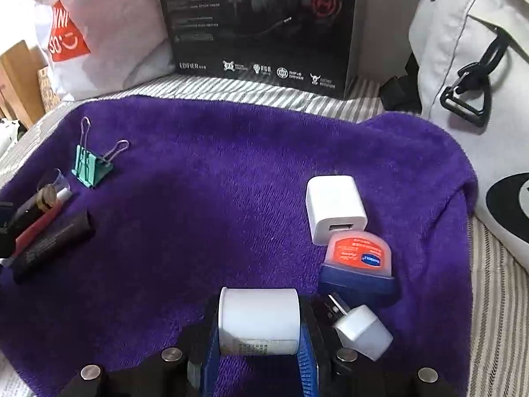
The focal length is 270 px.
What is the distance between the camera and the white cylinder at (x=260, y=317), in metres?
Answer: about 0.099 m
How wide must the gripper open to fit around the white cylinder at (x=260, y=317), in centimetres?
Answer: about 3.1 cm
